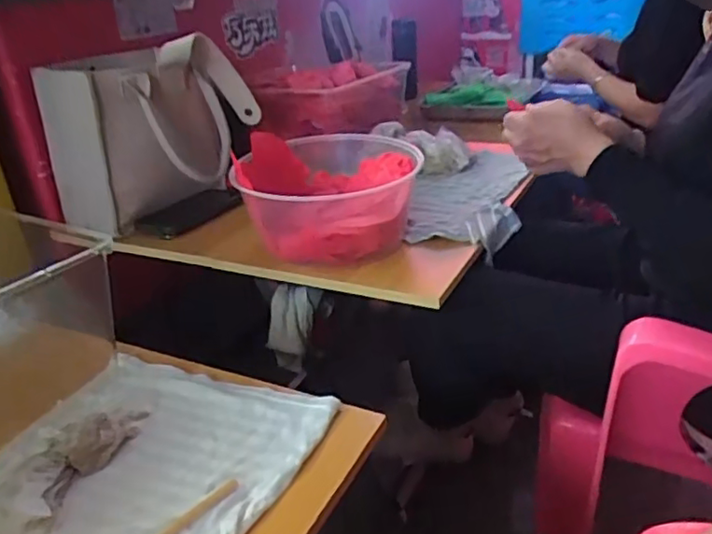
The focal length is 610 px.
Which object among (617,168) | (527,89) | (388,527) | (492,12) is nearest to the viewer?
(617,168)

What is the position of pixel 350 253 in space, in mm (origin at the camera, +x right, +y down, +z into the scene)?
(-6, -16, 702)

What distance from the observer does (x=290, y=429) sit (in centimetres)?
52.4

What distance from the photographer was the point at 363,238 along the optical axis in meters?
0.696

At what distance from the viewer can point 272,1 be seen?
1.299m

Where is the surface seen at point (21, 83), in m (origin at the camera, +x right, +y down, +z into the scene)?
(-0.450, -0.247, 0.818)

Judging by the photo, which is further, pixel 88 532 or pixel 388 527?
pixel 388 527

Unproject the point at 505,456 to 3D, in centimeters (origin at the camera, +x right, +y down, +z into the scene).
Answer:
(29.0, 36.9, 118.0)

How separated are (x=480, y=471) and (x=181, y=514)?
0.863m

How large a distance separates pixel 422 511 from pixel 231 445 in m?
0.793

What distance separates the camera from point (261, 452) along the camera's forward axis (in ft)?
1.653

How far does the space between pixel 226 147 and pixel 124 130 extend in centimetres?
17.6

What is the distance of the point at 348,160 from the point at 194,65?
0.287 metres

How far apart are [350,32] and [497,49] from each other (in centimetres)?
87.6

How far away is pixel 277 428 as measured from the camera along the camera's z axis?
1.731 feet

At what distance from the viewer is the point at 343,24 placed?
5.158 feet

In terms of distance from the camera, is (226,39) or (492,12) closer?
(226,39)

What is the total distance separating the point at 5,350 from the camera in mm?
682

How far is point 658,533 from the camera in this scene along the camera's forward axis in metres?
0.434

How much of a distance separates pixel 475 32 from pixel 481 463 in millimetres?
1583

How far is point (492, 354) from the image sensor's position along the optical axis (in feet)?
2.273

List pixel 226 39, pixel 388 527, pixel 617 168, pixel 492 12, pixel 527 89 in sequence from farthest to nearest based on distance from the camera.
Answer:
pixel 492 12 > pixel 527 89 > pixel 226 39 > pixel 388 527 > pixel 617 168

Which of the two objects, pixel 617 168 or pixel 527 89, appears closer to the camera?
pixel 617 168
